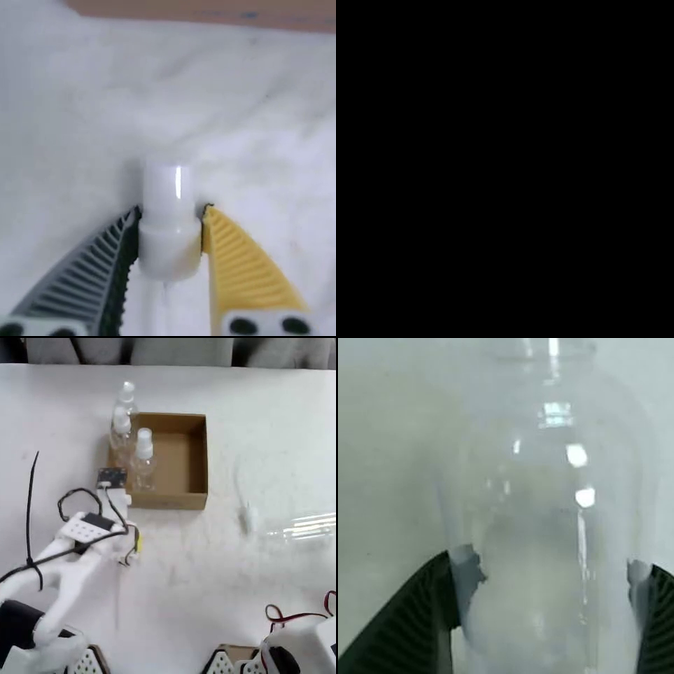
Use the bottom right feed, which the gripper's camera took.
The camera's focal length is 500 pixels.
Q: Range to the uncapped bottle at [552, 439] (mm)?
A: Roughly 132 millimeters.
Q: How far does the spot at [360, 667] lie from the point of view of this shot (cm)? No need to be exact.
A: Roughly 10 centimeters.
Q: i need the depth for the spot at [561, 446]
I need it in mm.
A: Roughly 132 millimeters.
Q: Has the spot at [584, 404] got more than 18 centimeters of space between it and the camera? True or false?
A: False.
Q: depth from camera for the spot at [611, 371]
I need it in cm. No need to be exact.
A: Roughly 13 centimeters.
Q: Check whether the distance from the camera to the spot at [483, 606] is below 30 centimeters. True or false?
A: True.
